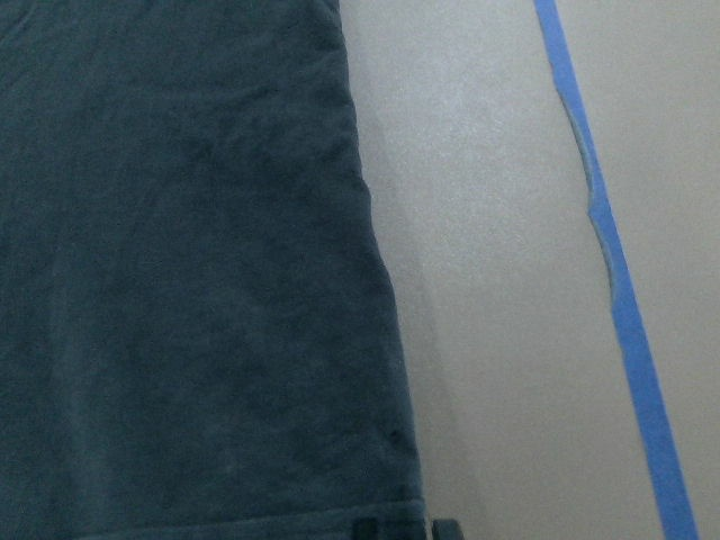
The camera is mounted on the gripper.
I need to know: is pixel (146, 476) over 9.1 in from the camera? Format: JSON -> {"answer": false}
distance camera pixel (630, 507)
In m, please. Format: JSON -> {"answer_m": 0.161}
